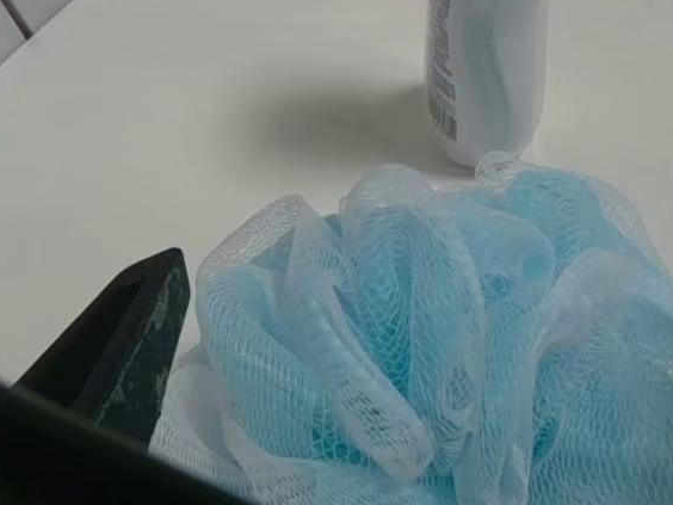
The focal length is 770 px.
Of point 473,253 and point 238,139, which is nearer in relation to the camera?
point 473,253

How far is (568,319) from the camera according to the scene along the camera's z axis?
0.138 m

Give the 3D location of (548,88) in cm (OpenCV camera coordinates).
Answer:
(8.5, -6.5, 30.2)

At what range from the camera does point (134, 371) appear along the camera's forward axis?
0.099 meters

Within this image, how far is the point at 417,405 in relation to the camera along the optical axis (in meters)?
0.131

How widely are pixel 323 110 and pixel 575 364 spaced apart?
19.7 centimetres

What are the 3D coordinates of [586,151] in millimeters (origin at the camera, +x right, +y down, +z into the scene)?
(95, -38, 285)

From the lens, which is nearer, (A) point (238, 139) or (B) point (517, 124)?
(B) point (517, 124)

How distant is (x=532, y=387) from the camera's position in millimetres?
130

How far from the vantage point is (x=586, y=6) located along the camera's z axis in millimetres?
321

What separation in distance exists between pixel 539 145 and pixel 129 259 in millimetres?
158

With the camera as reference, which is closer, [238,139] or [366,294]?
[366,294]

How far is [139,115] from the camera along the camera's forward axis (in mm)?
322

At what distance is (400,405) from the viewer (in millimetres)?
129

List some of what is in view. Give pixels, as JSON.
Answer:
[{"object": "fluffy light-blue mesh pouf", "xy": [480, 417]}]

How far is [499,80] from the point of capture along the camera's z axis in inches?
9.94

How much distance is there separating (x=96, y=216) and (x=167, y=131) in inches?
1.76
